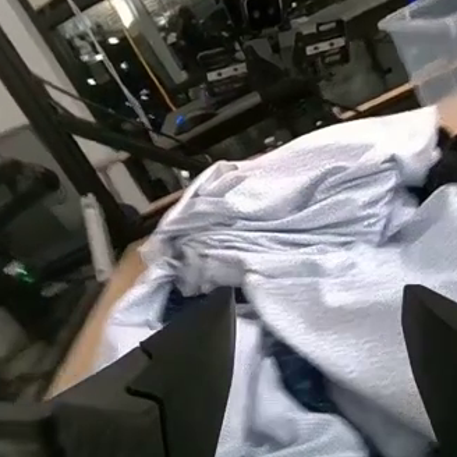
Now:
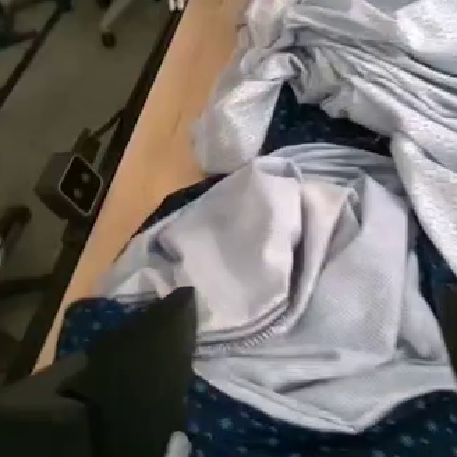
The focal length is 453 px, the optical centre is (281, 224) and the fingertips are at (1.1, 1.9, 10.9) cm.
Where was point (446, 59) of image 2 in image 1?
[270, 209]
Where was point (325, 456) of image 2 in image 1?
out of view
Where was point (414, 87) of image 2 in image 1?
[254, 238]
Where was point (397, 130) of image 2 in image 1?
[245, 271]
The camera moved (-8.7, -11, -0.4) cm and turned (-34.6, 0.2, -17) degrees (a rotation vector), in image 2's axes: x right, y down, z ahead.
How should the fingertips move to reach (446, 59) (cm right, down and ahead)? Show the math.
Same point in image 1: (270, 209)
Lens distortion: small
With the camera's turn undone = (270, 209) rotated by (34.6, -0.2, 17) degrees = (320, -110)
Disparity in y = -110 − 59 = -169 px
Pixels from centre = -110 − 224 = -334 px
Depth = (focal length × move down − pixels from centre × move ahead) / disparity = (453 × (-11) − (-334) × (-0.4)) / (-169) = (-4983 − 133.6) / (-169) = -5116.6 / (-169) = 30.3 cm
Right of the camera = (x − centre x) × depth / focal length = (446 − 281) × 30.3 / 453 = 11.0 cm
Down from the camera = (y − centre y) × depth / focal length = (59 − 224) × 30.3 / 453 = -11.0 cm
Offset = (right, down, depth) − fingertips = (11.0, -11.0, 30.3) − (1.1, 1.9, 10.9) = (9.9, -12.9, 19.4) cm
Would the fingertips close on that exact spot? no
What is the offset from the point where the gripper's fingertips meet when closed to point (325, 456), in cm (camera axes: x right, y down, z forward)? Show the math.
Same point in image 1: out of view, so can't triangulate
Estimated depth ≈ 22.0 cm
Right of the camera = (x − centre x) × depth / focal length = (325 − 281) × 22.0 / 453 = 2.1 cm
Down from the camera = (y − centre y) × depth / focal length = (456 − 224) × 22.0 / 453 = 11.3 cm
Offset = (right, down, depth) − fingertips = (2.1, 11.3, 22.0) − (1.1, 1.9, 10.9) = (1.0, 9.4, 11.1) cm
Would the fingertips close on that exact spot? no
